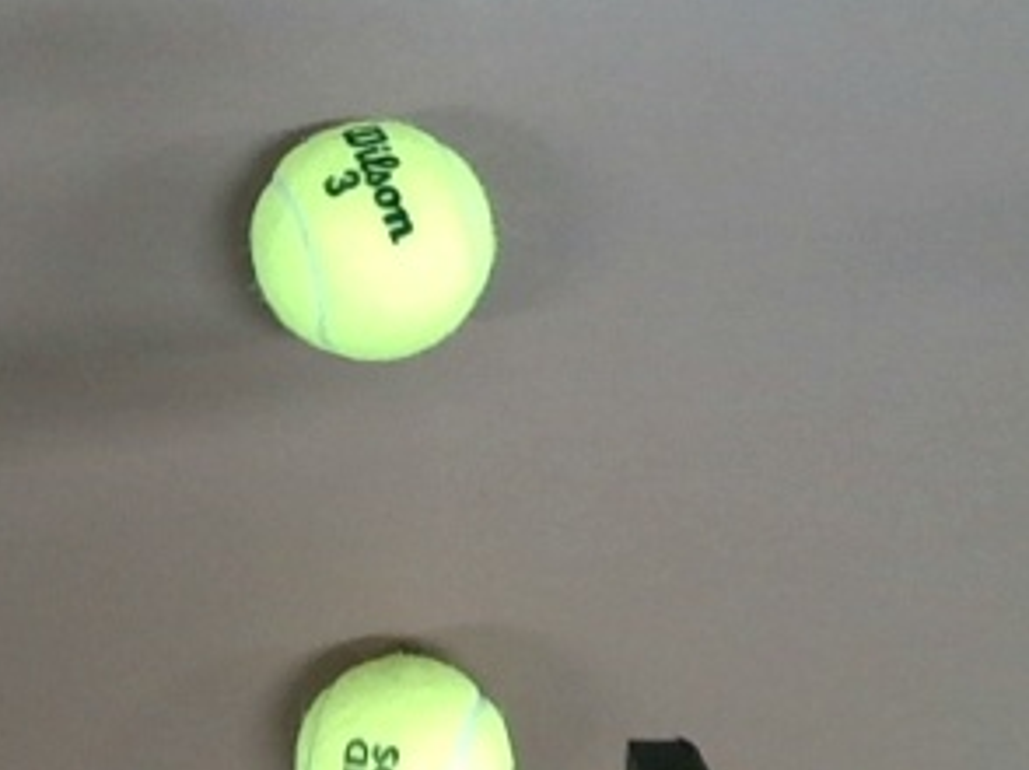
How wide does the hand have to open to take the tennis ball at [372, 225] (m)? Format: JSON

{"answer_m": 0.064}

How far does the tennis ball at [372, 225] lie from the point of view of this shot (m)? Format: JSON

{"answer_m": 0.358}

